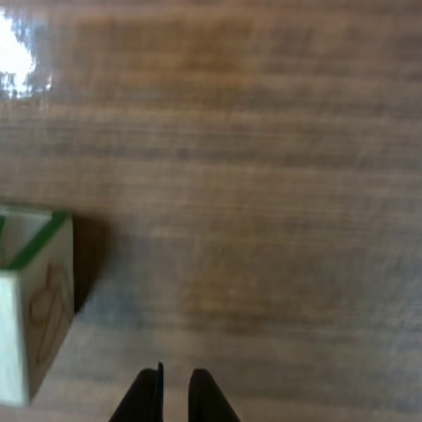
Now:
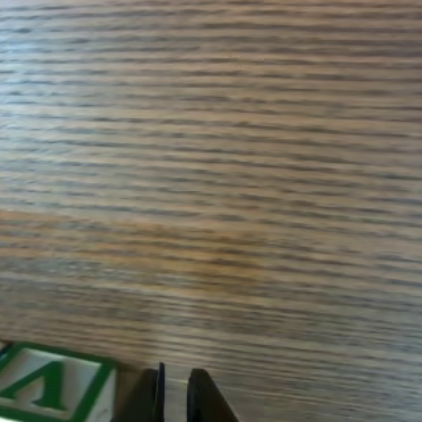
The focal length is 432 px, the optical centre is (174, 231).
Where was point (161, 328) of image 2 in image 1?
[124, 166]
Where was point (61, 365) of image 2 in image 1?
[2, 216]
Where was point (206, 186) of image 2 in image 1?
out of view
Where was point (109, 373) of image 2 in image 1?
[62, 223]
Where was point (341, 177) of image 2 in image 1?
out of view
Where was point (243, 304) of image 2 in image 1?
[224, 125]
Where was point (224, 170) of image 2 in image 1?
out of view
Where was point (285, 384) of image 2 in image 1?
[279, 227]
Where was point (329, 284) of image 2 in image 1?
[333, 88]
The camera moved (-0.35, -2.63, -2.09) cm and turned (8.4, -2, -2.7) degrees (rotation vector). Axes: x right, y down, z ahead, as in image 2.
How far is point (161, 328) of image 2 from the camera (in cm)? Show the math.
In image 1: (124, 166)
Lens distortion: small
Without the rotation = (124, 166) rotated by (-8.4, 2, 2.7) degrees = (141, 228)
Disparity in y = 228 - 328 = -100 px
Pixels from centre = 228 - 231 = -3 px
Depth = (focal length * move down - pixels from centre * move ahead) / disparity = (432 * (-2.63) - (-3) * (-2.09)) / (-100) = (-1136.16 - 6.27) / (-100) = -1142.43 / (-100) = 11.4 cm
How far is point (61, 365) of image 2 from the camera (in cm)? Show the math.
In image 1: (2, 216)
Lens distortion: small
Without the rotation = (2, 216) rotated by (-8.4, 2, 2.7) degrees = (18, 272)
Disparity in y = 272 - 365 = -93 px
Pixels from centre = 272 - 231 = 41 px
Depth = (focal length * move down - pixels from centre * move ahead) / disparity = (432 * (-2.63) - 41 * (-2.09)) / (-93) = (-1136.16 - (-85.69)) / (-93) = -1050.47 / (-93) = 11.3 cm
